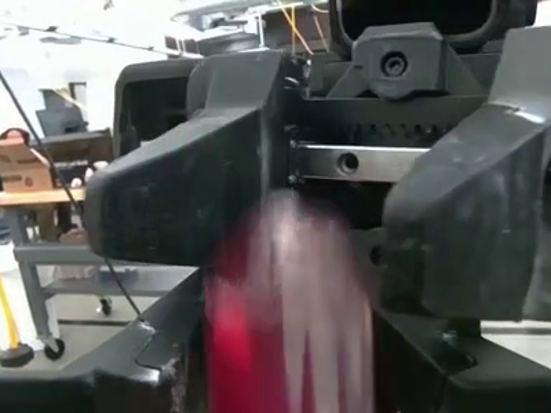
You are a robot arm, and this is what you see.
Relative to the camera, the red-handled screwdriver located at (287, 320) sits at a depth of 3.1 inches.
Looking at the spot at (65, 354) and the spot at (240, 368), what sits nearer the lens is the spot at (240, 368).
The nearer to the camera, of the spot at (420, 361) and the spot at (121, 307), is the spot at (420, 361).
Of the spot at (244, 178) and the spot at (64, 361), the more distant from the viewpoint is the spot at (64, 361).
From the viewpoint of this photo, the spot at (240, 161) is 3.3 inches away.
